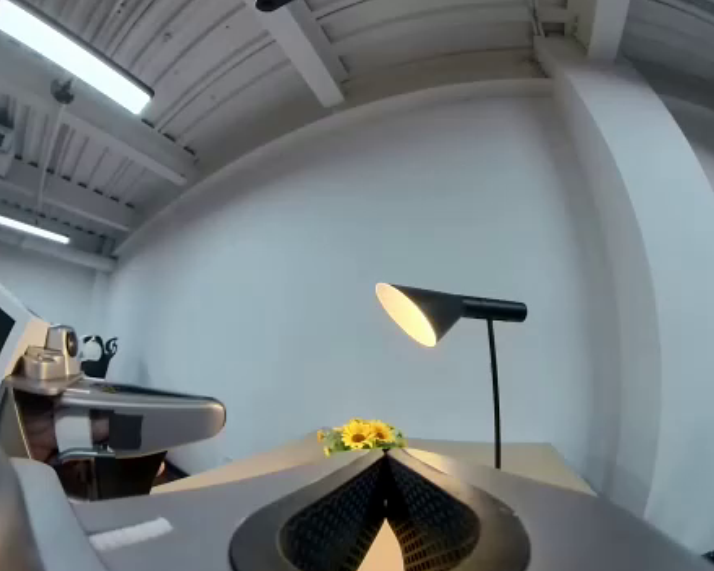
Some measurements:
Prompt: Which of these two is further from the camera: point 591,181, point 415,327? Reply in plain English.
Response: In terms of distance to the camera, between point 591,181 and point 415,327 the larger belongs to point 591,181.

Prompt: If I'm looking through this camera, how far away is point 316,122? Reply in plain English.
Response: Point 316,122 is at a depth of 1613 millimetres.

Prompt: Depth estimate for point 526,134, please. Reply in plain English.
Response: Relative to the camera, point 526,134 sits at a depth of 1028 millimetres.

Prompt: Under 790 millimetres from the camera, point 225,243?
Response: no

Prompt: How far back from the lens is point 544,137? Reply in plain English.
Response: Looking through the camera, point 544,137 is about 983 millimetres away.

Prompt: I need the actual distance from point 526,134 to point 396,387, not the on-screen one. Reply in plain English.
Response: Going straight from point 526,134 to point 396,387 covers 1424 millimetres.

Prompt: what's the real distance point 591,181 to point 225,243
Reply in plain English.
Response: Taking depth into account, point 591,181 and point 225,243 are 2272 millimetres apart.

Prompt: How far is point 396,387 from me, looking through this camera? Reply in plain English.
Response: In camera coordinates, point 396,387 has a depth of 981 millimetres.

